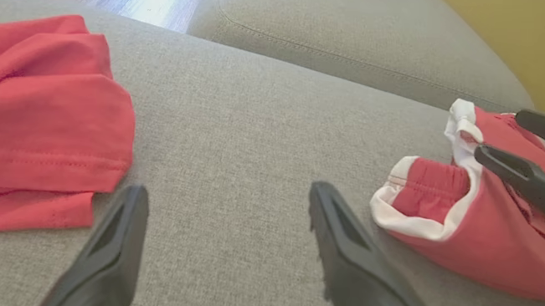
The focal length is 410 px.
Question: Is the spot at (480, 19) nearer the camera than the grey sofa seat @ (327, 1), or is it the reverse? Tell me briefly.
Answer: Closer: the grey sofa seat @ (327, 1)

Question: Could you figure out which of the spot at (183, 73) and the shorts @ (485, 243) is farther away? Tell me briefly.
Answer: The spot at (183, 73), it's more distant.

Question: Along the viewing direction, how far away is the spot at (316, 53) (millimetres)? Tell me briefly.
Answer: Close to 584 mm.

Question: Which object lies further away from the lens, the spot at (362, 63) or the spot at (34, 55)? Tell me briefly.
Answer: The spot at (362, 63) is further.

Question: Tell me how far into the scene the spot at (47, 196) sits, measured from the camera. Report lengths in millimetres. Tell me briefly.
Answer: I'd estimate 181 mm.

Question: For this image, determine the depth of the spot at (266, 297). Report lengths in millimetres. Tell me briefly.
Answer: Roughly 189 mm from the viewpoint.

